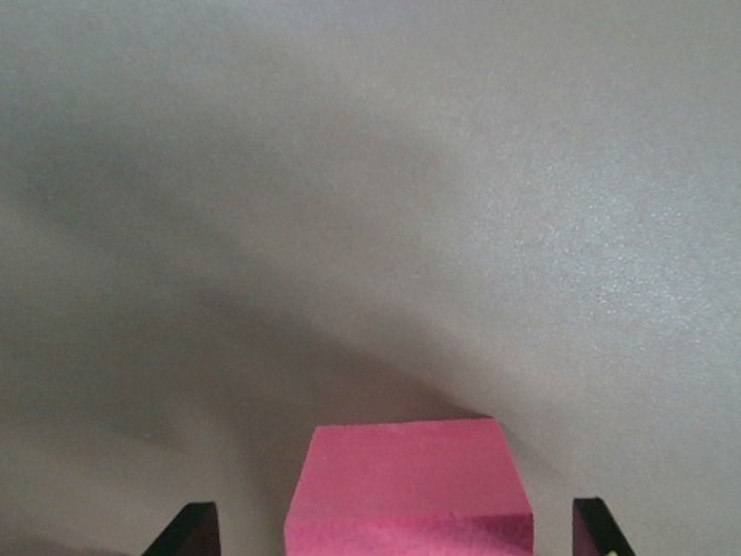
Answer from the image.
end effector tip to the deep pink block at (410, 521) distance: 2.5 cm.
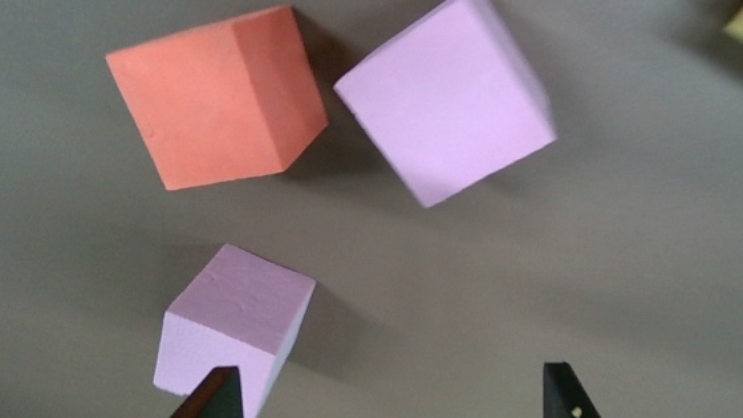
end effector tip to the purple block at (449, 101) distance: 9.4 cm.
